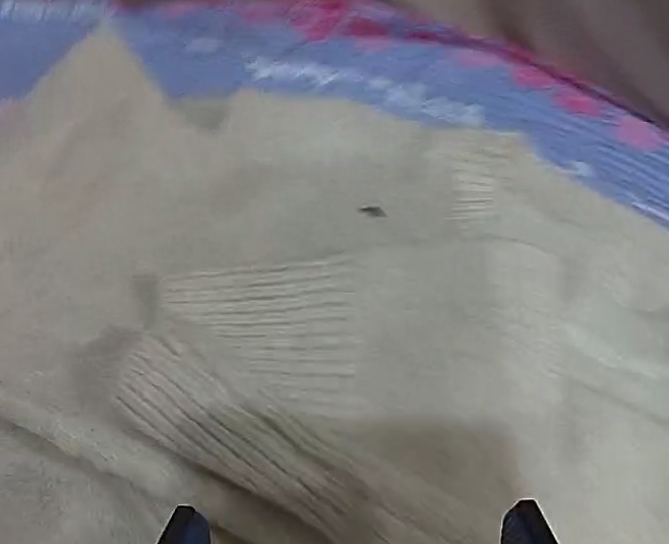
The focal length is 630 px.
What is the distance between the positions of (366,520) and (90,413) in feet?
0.30

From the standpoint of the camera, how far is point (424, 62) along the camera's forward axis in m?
0.42

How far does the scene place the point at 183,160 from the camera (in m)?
0.28

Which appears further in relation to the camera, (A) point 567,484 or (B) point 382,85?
(B) point 382,85

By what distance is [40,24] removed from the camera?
1.411 ft

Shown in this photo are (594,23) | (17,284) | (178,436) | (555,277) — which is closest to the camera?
(178,436)

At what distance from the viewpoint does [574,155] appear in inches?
13.51

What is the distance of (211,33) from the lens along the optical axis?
0.43 m

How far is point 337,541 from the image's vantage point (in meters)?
0.17

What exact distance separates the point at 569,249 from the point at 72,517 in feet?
0.74

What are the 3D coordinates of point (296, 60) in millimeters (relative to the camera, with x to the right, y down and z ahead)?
(-25, -139, 392)

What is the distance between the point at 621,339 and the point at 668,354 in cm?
2.2

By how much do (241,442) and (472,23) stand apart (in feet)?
1.18

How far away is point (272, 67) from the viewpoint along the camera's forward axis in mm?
380

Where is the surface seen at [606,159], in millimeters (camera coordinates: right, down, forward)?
(161, -71, 345)

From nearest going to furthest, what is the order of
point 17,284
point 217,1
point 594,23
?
point 17,284
point 594,23
point 217,1

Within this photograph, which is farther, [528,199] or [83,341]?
[528,199]

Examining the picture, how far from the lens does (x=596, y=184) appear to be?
0.32 metres

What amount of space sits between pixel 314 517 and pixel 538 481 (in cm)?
7.5

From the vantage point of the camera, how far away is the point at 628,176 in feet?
1.10

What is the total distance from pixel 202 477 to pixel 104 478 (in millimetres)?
43

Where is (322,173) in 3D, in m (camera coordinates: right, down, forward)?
(-0.005, -0.046, 0.286)

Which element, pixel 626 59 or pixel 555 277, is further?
pixel 626 59
